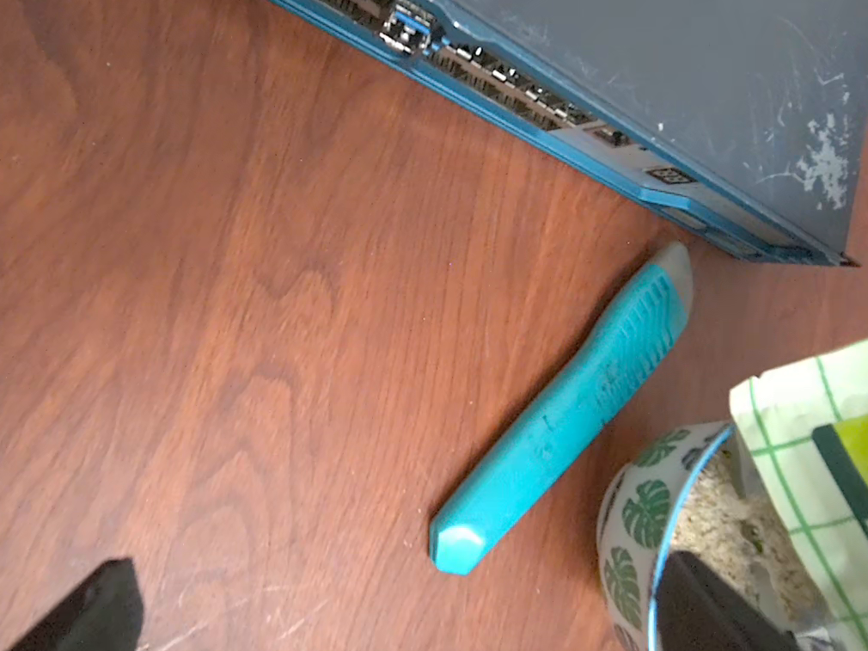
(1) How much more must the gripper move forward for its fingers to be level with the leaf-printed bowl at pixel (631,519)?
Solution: 84 mm
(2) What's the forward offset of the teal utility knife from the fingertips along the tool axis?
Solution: 107 mm
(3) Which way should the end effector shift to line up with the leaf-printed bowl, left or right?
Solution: right
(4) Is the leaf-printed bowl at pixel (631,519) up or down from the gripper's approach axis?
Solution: down
